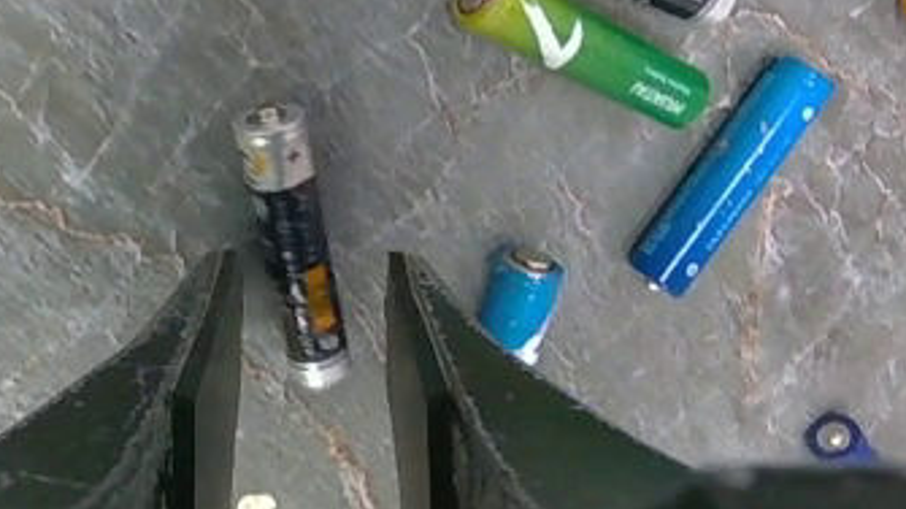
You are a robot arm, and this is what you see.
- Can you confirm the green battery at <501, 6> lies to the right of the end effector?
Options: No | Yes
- Yes
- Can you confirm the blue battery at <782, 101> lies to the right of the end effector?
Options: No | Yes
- Yes
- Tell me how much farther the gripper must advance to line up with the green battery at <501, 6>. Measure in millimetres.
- 24 mm
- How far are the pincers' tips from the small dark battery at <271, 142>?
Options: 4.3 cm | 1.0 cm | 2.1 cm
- 2.1 cm
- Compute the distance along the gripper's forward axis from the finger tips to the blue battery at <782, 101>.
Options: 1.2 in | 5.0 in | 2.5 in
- 1.2 in
